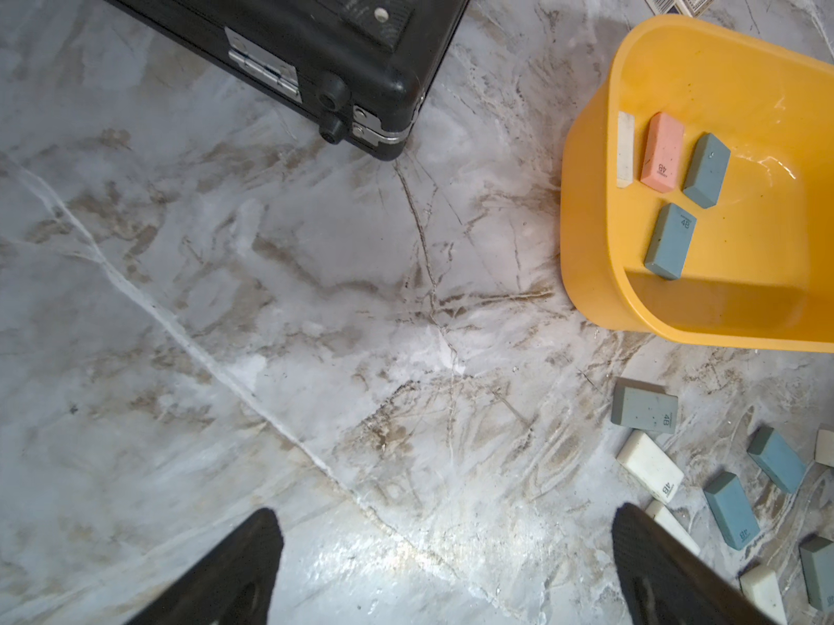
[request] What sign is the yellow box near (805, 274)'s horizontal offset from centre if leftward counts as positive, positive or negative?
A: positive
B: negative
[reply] B
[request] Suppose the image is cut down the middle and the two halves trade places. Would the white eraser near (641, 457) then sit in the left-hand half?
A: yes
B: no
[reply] A
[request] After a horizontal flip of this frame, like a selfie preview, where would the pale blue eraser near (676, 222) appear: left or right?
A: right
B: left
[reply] B
